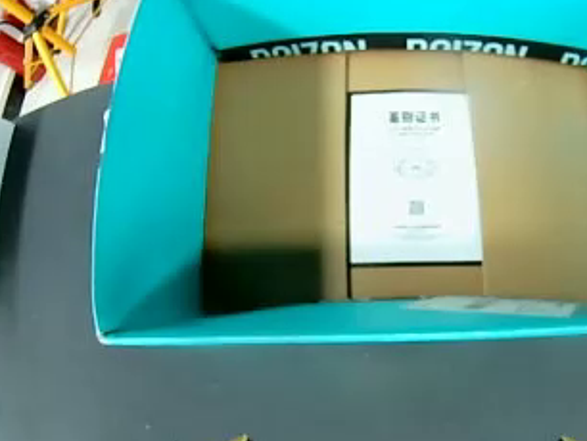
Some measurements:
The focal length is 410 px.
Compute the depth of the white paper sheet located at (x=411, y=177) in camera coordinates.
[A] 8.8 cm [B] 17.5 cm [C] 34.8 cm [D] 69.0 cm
C
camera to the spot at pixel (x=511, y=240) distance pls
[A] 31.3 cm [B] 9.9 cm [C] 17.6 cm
A
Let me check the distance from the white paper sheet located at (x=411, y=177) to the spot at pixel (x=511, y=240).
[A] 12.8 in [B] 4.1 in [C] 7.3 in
B
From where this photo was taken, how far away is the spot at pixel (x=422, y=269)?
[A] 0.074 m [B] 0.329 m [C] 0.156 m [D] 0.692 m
B
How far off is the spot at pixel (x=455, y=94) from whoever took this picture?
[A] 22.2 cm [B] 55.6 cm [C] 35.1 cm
C
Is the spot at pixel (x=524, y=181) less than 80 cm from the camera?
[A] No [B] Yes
B
